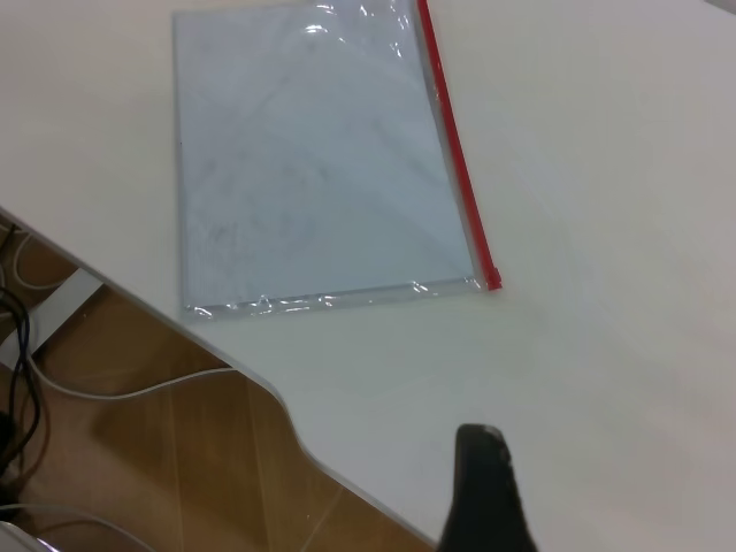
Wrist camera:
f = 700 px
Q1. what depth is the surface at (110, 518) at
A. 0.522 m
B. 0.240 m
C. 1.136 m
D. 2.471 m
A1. C.

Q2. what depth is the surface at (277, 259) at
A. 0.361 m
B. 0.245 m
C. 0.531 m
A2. C.

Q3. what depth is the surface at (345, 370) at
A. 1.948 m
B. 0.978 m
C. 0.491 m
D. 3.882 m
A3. C.

